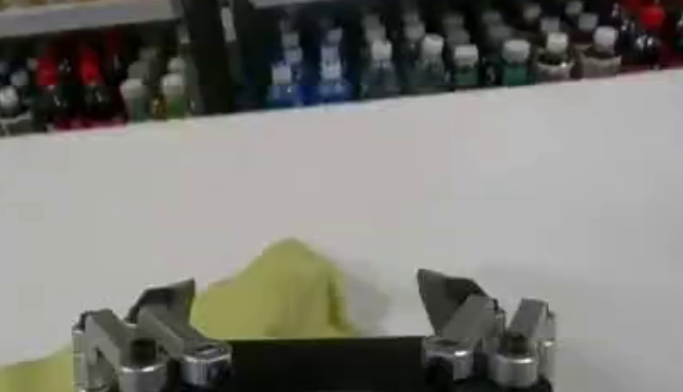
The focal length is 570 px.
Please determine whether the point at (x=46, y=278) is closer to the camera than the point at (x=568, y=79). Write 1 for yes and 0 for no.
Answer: 1
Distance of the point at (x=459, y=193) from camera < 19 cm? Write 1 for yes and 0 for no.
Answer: 0
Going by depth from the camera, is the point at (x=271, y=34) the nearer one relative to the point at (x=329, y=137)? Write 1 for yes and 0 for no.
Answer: 0
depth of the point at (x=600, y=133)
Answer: 34 cm
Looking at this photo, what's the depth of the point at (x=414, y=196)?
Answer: 31 cm
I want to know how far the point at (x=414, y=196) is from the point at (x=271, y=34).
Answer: 74 cm
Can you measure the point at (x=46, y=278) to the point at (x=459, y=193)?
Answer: 22 cm
